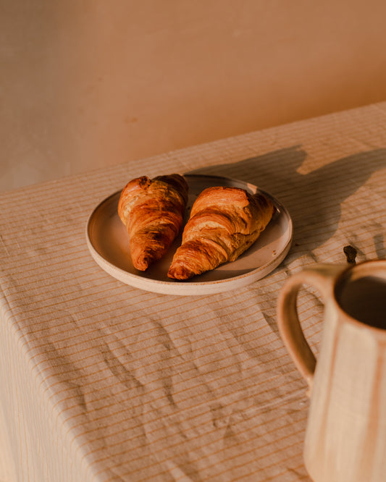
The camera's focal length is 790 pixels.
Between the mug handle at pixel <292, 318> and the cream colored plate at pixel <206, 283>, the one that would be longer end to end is the cream colored plate.
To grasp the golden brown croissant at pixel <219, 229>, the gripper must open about 7 centimetres.
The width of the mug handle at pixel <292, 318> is 4 centimetres.
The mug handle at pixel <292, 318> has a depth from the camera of 58 centimetres.
